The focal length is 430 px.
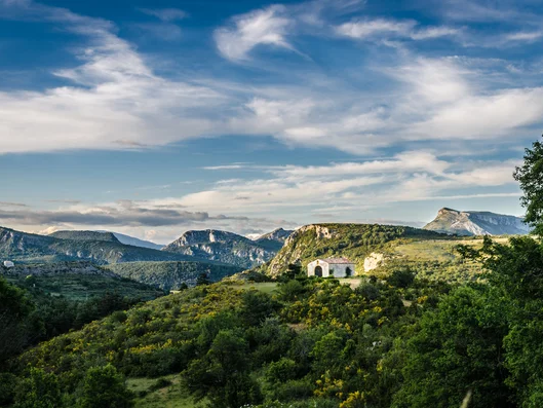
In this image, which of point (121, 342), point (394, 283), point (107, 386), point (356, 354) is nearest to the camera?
point (107, 386)

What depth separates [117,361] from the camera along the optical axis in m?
34.1

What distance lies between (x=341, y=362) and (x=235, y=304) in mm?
21078

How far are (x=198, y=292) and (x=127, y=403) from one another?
3257cm

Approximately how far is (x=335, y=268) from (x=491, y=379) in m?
57.8

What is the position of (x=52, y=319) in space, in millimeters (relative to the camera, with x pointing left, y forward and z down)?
(28878, 56859, 15210)

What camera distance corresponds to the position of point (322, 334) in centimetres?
3129

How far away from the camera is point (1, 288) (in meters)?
31.7

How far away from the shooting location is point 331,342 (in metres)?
27.8

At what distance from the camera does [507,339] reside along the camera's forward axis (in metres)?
14.0

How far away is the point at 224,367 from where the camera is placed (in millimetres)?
22059

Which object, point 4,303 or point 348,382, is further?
point 4,303

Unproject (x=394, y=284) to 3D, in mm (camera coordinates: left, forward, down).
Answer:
(-13246, 46042, 8624)

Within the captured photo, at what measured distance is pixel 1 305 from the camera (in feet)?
100

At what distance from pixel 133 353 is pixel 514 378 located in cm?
2853

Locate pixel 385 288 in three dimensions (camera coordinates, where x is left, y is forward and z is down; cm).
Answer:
(-1170, 4396, 865)

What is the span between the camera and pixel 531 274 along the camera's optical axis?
13.7m

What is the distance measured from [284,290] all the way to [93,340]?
19.9 metres

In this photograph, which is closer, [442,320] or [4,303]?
[442,320]

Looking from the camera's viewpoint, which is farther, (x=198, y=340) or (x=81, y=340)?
(x=81, y=340)

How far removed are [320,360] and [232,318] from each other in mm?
6322

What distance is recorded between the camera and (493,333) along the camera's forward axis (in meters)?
17.5

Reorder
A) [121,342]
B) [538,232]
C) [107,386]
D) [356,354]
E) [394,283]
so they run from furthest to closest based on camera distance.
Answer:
[394,283] → [121,342] → [356,354] → [107,386] → [538,232]
